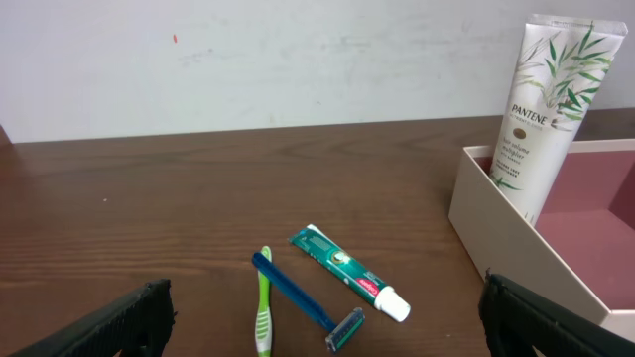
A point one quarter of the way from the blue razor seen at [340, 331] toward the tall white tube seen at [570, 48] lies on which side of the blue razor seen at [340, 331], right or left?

Right

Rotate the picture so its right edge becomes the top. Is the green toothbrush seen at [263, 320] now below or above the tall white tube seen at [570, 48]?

Below

